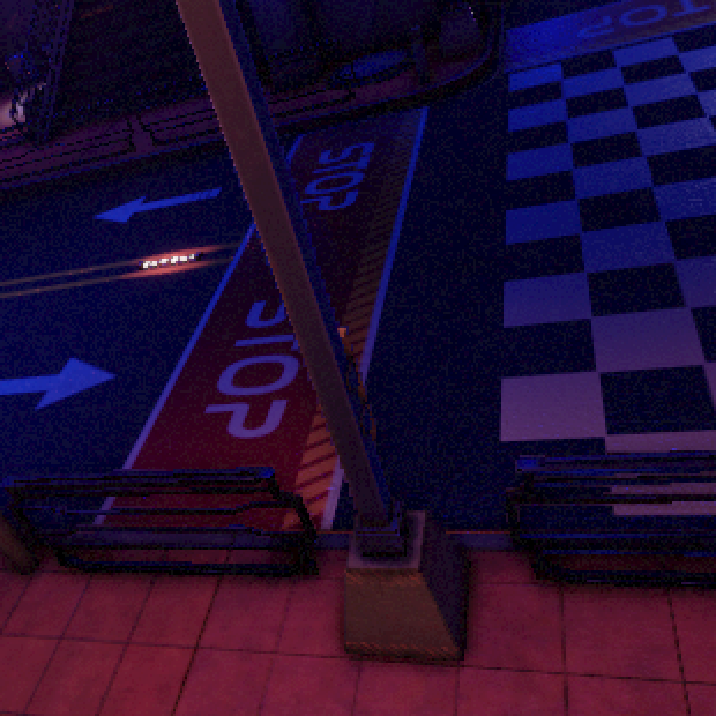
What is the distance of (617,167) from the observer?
1092cm

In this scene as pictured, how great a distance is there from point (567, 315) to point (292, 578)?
4.34 metres

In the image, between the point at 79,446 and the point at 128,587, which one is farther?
the point at 79,446

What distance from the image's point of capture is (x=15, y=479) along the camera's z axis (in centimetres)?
615

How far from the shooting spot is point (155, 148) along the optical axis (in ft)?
55.1

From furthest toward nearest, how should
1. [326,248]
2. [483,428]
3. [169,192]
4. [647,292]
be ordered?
[169,192], [326,248], [647,292], [483,428]

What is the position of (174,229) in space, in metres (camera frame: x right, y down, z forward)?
(-3.41, -2.35, 13.29)

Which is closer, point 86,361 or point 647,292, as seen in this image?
point 647,292

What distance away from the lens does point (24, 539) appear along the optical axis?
7.36 metres

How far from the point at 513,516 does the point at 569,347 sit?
3234mm

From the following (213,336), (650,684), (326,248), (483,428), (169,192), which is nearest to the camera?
(650,684)

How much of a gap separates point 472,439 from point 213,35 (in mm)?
5012

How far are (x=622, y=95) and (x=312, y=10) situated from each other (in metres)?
8.31

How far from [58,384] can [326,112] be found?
8.56 m

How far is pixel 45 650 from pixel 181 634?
1312mm

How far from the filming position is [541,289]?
29.6 ft

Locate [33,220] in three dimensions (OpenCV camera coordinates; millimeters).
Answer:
(-7286, -3074, 15792)

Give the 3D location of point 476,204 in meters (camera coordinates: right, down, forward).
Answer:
(1.65, -2.21, 11.10)

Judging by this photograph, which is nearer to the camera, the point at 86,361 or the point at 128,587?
the point at 128,587

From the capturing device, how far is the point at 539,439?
7152 mm

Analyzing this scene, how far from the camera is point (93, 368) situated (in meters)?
10.1

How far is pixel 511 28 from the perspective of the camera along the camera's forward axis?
56.3 feet

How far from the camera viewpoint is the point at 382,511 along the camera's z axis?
4.97 m
